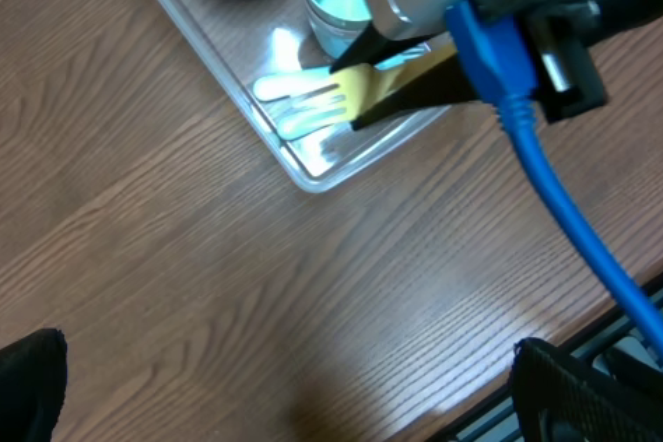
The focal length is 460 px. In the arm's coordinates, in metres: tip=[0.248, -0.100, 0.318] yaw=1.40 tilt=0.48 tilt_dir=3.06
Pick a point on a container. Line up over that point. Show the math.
Container: at (248, 31)
Spot straight below the gripper: (306, 234)
Gap right in the picture ≈ -0.055 m
Gap up in the picture ≈ 0.190 m
Picture right, in the arm's axes = (cos(yaw), sin(yaw)) = (cos(1.40), sin(1.40)) = (0.170, 0.985)
Picture up, in the arm's axes = (-sin(yaw), cos(yaw)) = (-0.985, 0.170)
Move = gap right · picture right + gap up · picture up = -0.055 · (0.170, 0.985) + 0.190 · (-0.985, 0.170) = (-0.197, -0.022) m
Target = tip + move = (0.248, -0.100) + (-0.197, -0.022) = (0.051, -0.122) m
Length of the move = √((-0.197)² + (-0.022)²) = 0.198 m
Already lined up (within 0.02 m)? 0.198 ≥ 0.02, so no
